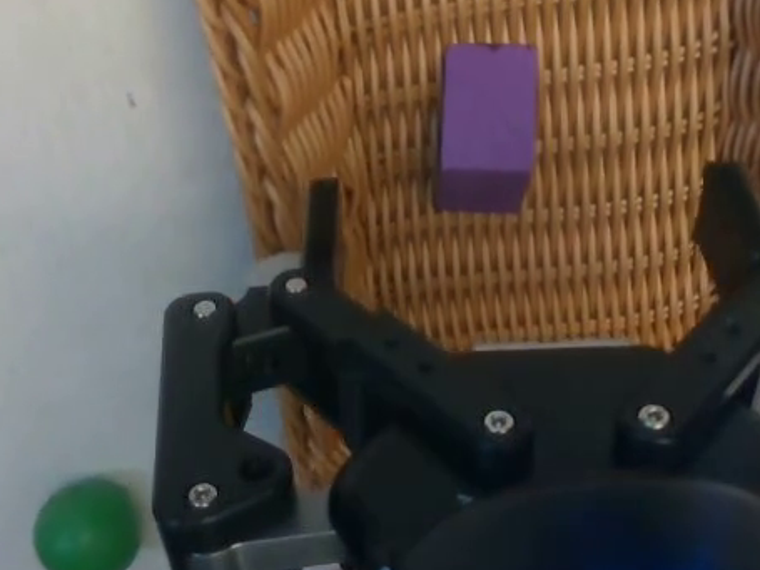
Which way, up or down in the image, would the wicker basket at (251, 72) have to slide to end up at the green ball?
Down

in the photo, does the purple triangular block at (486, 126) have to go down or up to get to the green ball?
Down

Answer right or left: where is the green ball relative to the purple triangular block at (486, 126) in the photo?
Left

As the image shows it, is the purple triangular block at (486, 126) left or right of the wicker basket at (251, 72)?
Right

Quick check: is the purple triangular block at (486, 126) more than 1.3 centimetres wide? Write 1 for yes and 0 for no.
1

